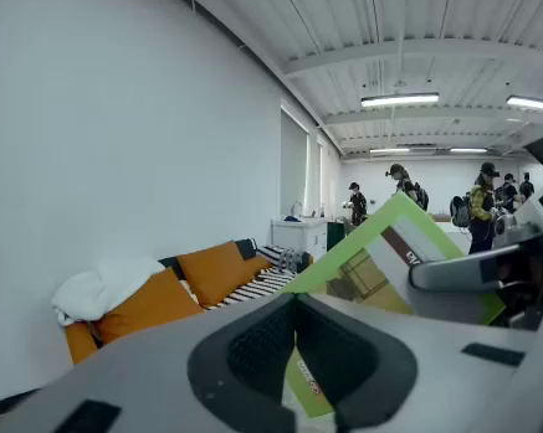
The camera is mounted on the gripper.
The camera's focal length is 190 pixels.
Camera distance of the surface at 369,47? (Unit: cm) 142.7 centimeters.
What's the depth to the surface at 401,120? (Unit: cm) 314.9 centimeters.
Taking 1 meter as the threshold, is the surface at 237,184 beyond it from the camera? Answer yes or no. Yes.
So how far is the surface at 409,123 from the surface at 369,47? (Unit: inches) 103.5 inches.
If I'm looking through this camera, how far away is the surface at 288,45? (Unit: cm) 164.4 centimeters.
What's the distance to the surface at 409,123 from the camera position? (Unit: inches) 125.5 inches.
